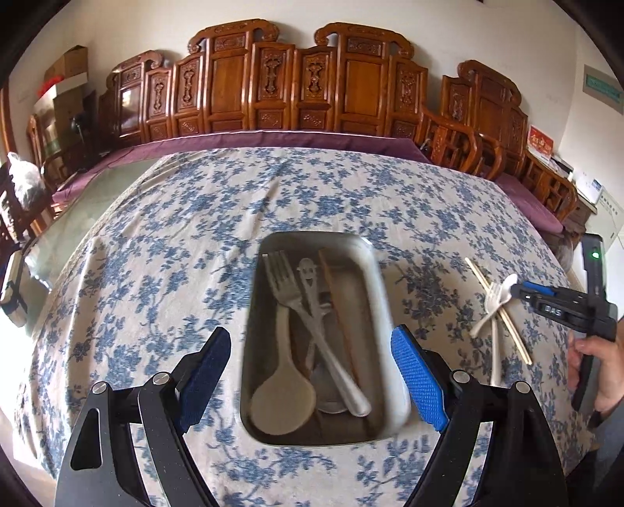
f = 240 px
farther target (the surface at (330, 431), the surface at (360, 87)): The surface at (360, 87)
the surface at (482, 223) distance from viewpoint: 41.0 cm
the surface at (133, 192) z distance from camera: 42.3 cm
